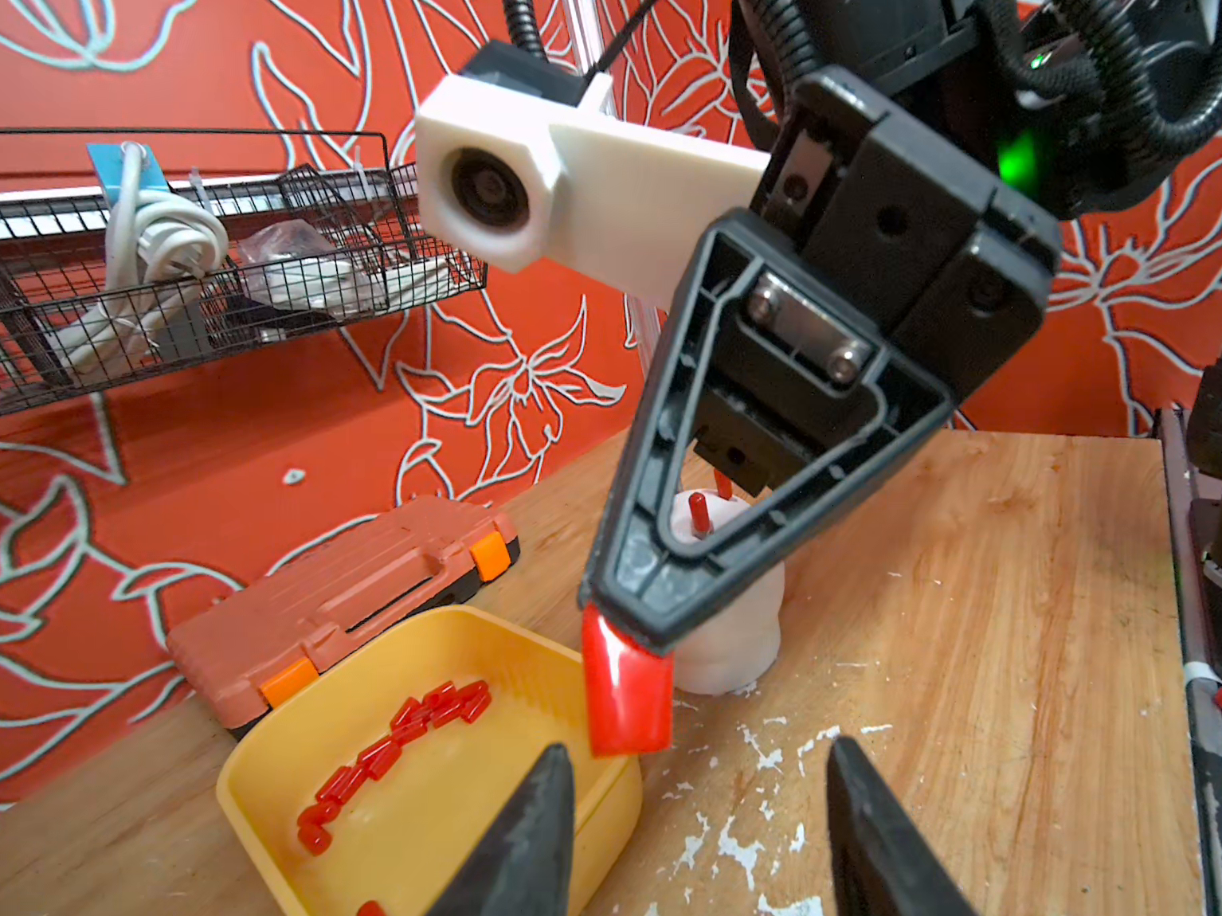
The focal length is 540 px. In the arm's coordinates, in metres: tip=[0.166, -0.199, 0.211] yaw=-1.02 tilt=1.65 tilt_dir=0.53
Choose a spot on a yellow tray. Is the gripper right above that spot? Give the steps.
Yellow tray: pixel (409, 827)
Going straight down, the gripper lands at: (692, 765)
Gap right in the image ≈ -0.219 m
Gap up in the image ≈ 0.157 m, ignoring height (the point only appears below the landing spot because of the viewpoint)
Image right, in the arm's axes = (cos(yaw), sin(yaw)) = (cos(-1.02), sin(-1.02)) = (0.523, -0.852)
Image up, in the arm's axes = (-sin(yaw), cos(yaw)) = (0.852, 0.523)
Move = gap right × image right + gap up × image up = -0.219 × (0.523, -0.852) + 0.157 × (0.852, 0.523) = (0.019, 0.269) m
Target = tip + move = (0.166, -0.199) + (0.019, 0.269) = (0.185, 0.070) m
Distance to move = √(0.019² + 0.269²) = 0.270 m
Lined up (within 0.02 m)? 0.270 ≥ 0.02, so no
